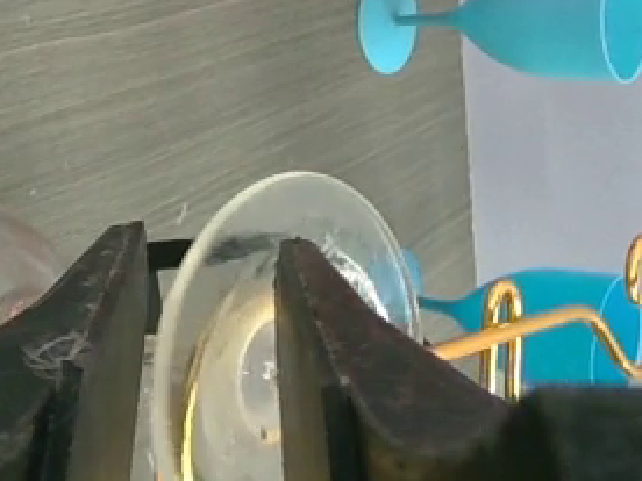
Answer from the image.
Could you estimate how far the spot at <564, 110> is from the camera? 30.4 in
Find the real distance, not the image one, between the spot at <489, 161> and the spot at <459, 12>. 8.6 in
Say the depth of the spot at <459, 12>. 23.5 in
